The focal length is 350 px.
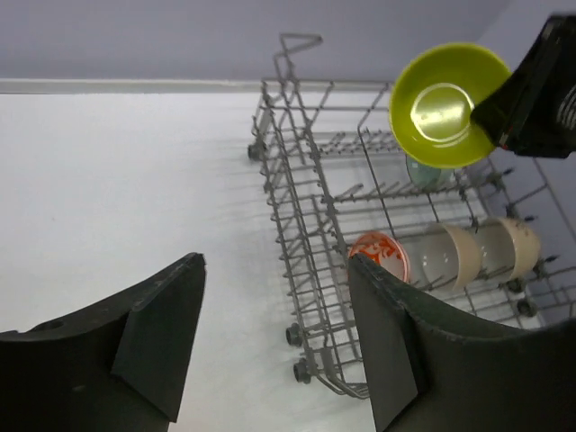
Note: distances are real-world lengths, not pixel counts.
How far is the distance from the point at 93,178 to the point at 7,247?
152 mm

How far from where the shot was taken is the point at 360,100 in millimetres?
809

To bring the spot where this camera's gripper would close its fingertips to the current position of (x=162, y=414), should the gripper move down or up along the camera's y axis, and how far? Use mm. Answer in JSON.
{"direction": "down", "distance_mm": 40}

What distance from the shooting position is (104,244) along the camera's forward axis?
527 millimetres

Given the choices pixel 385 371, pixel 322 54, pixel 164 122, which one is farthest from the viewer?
pixel 322 54

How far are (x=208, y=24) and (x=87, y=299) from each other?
0.490m

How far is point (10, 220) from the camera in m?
0.506

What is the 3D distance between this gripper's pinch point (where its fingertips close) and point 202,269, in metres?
0.031

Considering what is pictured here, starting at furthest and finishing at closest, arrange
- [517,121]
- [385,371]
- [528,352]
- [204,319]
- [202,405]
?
[204,319] > [202,405] > [517,121] > [385,371] > [528,352]

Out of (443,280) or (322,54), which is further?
(322,54)

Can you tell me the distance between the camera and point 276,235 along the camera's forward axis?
2.003 ft

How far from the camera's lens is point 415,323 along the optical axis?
0.075 metres

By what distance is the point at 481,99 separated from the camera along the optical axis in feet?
1.117

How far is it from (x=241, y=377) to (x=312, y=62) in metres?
0.628

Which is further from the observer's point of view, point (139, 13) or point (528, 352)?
point (139, 13)

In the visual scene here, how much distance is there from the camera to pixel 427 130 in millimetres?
364

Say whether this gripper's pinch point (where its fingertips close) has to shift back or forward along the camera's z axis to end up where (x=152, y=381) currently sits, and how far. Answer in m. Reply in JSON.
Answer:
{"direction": "back", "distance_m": 0.055}

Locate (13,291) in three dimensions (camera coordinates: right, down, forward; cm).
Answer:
(-37.4, 9.5, 47.0)

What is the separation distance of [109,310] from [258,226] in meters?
0.523

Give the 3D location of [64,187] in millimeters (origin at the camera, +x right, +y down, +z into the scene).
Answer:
(-354, -52, 546)

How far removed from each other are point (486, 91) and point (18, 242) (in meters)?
0.618

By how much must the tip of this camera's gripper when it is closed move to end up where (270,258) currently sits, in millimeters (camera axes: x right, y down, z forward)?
(-28, 46, 439)

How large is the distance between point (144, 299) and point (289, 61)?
2.305 ft

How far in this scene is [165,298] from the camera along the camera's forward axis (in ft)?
0.338

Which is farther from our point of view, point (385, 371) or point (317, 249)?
point (317, 249)

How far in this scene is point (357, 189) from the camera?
0.687 m

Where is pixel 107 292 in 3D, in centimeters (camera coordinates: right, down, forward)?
(-26.2, 10.3, 50.0)
